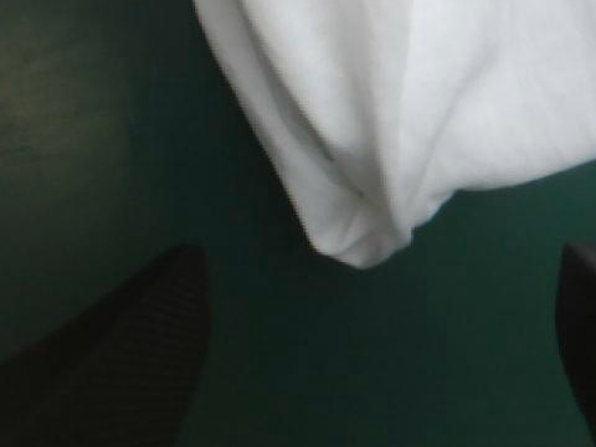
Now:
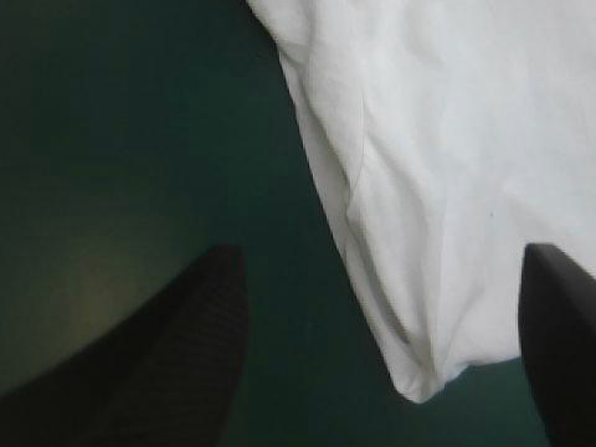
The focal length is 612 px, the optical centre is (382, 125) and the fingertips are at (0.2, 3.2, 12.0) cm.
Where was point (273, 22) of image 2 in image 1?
out of view
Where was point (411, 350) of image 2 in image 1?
[342, 172]
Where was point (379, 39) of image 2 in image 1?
out of view
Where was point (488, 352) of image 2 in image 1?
[494, 167]
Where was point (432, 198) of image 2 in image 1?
out of view
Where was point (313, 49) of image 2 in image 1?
out of view
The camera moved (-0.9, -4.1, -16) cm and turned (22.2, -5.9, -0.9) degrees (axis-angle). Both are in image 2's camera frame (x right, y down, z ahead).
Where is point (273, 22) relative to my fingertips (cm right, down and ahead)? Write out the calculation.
Same point in image 1: out of view, so can't triangulate
Depth by eye ≈ 30.3 cm
Right of the camera = (x - centre x) * depth / focal length = (273 - 382) * 30.3 / 612 = -5.4 cm
Down from the camera = (y - centre y) * depth / focal length = (22 - 125) * 30.3 / 612 = -5.1 cm
Offset = (right, down, depth) - fingertips = (-5.4, -5.1, 30.3) - (0.2, 3.2, 12.0) = (-5.6, -8.3, 18.3) cm
Is that point where the fingertips would close? no
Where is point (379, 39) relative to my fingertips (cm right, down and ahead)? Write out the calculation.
Same point in image 1: out of view, so can't triangulate
Depth by eye ≈ 30.6 cm
Right of the camera = (x - centre x) * depth / focal length = (379 - 382) * 30.6 / 612 = -0.2 cm
Down from the camera = (y - centre y) * depth / focal length = (39 - 125) * 30.6 / 612 = -4.3 cm
Offset = (right, down, depth) - fingertips = (-0.2, -4.3, 30.6) - (0.2, 3.2, 12.0) = (-0.4, -7.5, 18.6) cm
Is that point where the fingertips would close? no
